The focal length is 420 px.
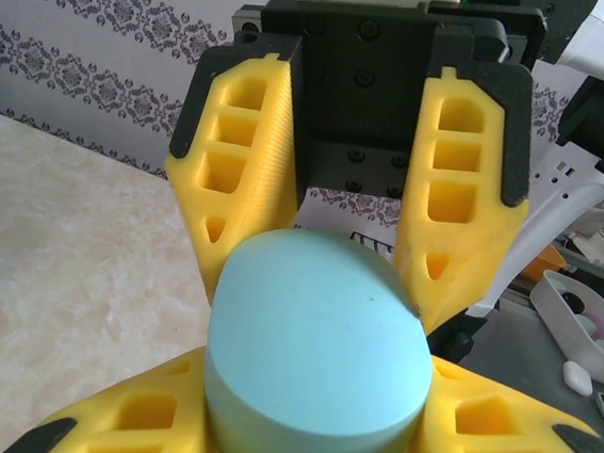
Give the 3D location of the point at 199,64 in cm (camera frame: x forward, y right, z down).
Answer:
(11.8, -2.9, -4.6)

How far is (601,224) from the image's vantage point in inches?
51.17

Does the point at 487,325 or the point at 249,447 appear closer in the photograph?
the point at 249,447

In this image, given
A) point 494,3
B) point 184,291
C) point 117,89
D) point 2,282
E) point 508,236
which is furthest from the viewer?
point 117,89

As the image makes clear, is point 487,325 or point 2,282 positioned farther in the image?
point 487,325

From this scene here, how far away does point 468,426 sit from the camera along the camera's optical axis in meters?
0.07

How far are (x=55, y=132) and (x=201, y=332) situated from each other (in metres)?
0.50

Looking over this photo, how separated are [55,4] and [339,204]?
54.8cm

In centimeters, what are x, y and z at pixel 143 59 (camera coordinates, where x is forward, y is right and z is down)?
(66.3, -25.1, -26.5)

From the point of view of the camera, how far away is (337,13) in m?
0.12

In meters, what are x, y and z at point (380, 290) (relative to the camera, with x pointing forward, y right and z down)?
(0.083, 0.016, 0.013)

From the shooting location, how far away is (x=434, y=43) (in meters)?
0.11

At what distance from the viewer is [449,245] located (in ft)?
0.29

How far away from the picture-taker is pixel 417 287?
8.6cm

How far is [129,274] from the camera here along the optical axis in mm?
497

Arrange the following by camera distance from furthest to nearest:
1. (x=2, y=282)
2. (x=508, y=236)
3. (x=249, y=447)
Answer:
1. (x=2, y=282)
2. (x=508, y=236)
3. (x=249, y=447)

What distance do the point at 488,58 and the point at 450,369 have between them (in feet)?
0.27

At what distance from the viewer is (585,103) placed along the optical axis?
15.06 inches

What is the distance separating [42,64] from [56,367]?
530 mm

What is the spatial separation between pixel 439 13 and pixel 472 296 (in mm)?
89

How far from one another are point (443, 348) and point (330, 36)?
0.41 m

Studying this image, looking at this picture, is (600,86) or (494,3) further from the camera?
(600,86)

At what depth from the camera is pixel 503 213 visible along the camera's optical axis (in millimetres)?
89
